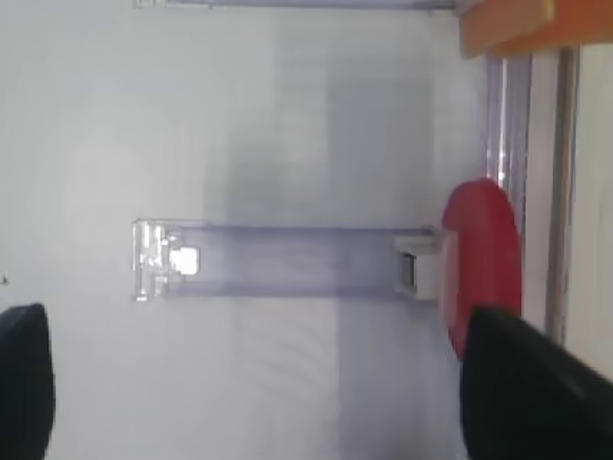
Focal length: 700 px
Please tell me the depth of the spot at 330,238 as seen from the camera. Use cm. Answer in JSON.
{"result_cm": 34.8}
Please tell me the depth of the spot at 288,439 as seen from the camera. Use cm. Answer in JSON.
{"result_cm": 35.9}
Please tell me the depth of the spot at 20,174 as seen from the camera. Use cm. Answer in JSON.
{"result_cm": 32.7}
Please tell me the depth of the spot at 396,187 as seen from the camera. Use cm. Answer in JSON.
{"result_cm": 34.8}
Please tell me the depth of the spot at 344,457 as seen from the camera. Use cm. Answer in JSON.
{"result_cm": 36.4}
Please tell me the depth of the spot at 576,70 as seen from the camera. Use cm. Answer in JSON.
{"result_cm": 34.1}
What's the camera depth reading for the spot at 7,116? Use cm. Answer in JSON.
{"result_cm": 32.3}
